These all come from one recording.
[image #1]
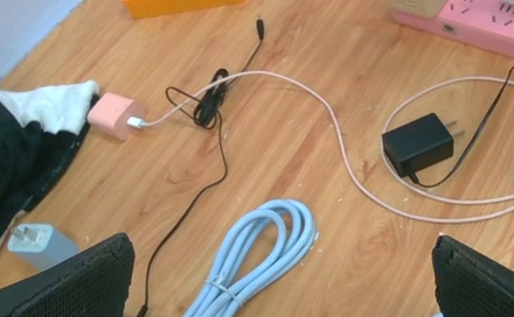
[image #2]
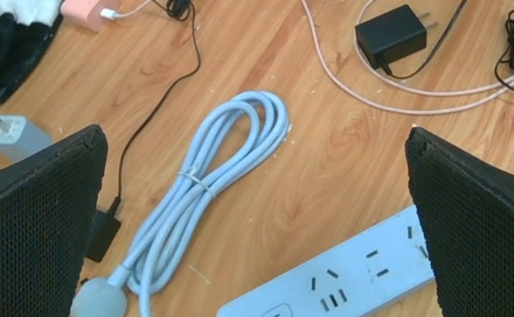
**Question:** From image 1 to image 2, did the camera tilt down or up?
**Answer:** Down.

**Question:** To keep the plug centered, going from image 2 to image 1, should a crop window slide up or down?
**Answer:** Down.

